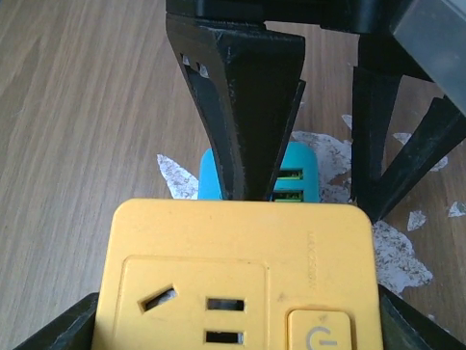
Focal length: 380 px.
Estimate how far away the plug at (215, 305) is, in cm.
7.8
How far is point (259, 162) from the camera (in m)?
0.107
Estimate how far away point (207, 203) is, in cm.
8.5
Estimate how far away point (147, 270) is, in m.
0.080
